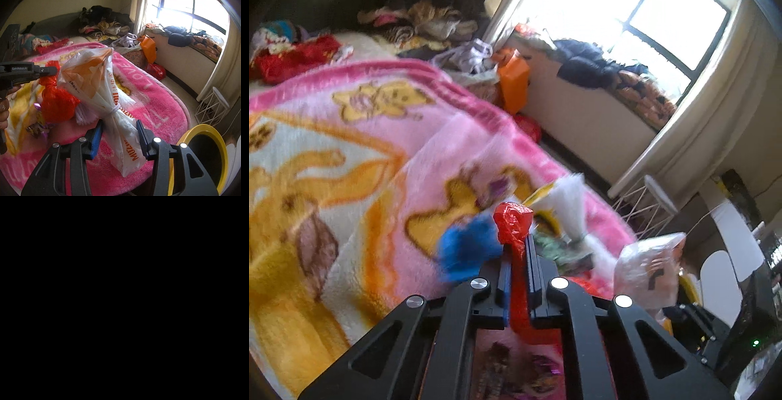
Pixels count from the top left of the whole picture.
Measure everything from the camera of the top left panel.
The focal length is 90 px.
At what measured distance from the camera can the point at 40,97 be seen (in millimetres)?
186

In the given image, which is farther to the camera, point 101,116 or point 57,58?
point 57,58

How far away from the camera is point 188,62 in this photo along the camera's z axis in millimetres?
970

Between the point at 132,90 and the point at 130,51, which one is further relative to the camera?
the point at 130,51

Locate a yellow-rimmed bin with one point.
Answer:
(211, 128)

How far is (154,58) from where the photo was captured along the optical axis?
1.32 metres

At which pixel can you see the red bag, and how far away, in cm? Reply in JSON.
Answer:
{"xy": [57, 102], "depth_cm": 11.8}

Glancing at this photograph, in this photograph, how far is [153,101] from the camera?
236 millimetres

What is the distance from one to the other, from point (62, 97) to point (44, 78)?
0.200 ft

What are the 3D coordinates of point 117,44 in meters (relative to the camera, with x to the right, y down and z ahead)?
(-0.040, -0.861, 1.262)

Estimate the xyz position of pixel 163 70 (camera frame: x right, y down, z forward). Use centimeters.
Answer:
(70.1, -46.1, 131.3)

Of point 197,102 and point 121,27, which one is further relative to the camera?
point 121,27

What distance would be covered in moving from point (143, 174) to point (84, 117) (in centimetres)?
15.5

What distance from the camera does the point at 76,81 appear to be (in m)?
0.09

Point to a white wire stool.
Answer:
(214, 102)

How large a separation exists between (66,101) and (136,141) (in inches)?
4.47

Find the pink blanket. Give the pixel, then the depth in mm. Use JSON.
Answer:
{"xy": [151, 105], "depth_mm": 227}

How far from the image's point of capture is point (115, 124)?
0.10 m

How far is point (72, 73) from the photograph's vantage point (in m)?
0.08

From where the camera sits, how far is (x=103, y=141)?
151 mm

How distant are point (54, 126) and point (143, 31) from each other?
6.355 feet
